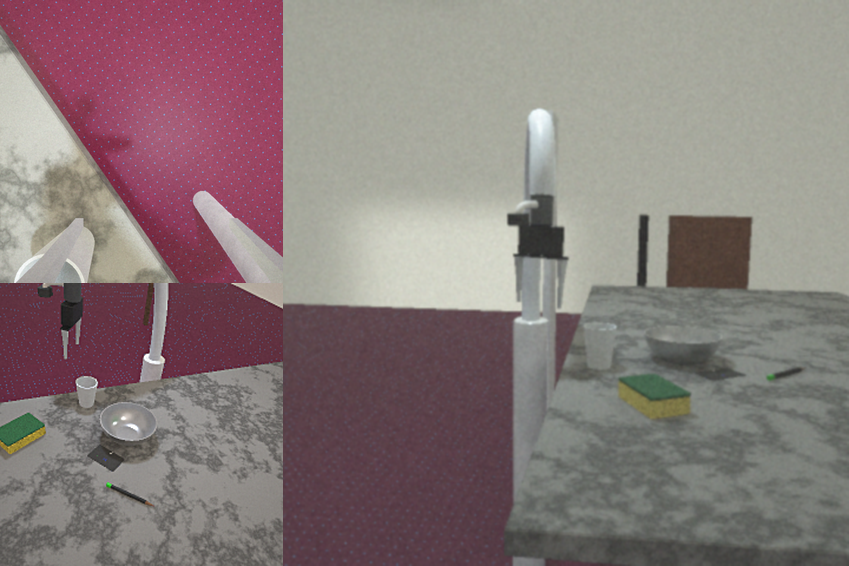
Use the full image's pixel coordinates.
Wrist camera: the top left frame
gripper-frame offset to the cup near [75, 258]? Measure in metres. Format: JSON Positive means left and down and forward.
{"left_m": 0.074, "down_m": 0.057, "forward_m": 0.046}
